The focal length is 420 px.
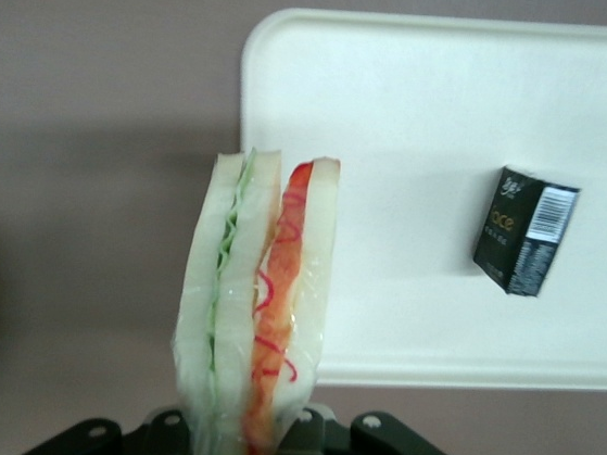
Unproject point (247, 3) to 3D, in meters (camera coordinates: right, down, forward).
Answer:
(-0.036, -0.142, 0.263)

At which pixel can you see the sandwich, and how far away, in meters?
(261, 302), 0.130 meters

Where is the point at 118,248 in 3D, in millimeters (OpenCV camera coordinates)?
(-136, 15, 309)

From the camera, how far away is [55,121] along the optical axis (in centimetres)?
28.2

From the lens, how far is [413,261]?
317 millimetres

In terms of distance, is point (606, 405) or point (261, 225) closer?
point (261, 225)

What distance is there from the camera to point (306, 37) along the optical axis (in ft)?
0.880

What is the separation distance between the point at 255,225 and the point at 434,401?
28.7 centimetres

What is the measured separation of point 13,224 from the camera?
30.2cm

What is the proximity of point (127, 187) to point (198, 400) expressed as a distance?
8.37 inches

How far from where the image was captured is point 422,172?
29.7cm

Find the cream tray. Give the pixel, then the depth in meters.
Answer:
(407, 85), 0.279 meters

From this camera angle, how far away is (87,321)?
0.326 m

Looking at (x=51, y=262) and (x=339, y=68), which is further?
(x=51, y=262)

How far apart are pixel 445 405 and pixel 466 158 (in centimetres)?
20.9

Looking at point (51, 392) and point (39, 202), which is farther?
point (51, 392)

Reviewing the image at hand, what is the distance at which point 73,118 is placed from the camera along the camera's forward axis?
281mm

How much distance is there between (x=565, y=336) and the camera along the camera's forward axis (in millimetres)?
340

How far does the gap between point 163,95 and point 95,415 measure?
10.59 inches
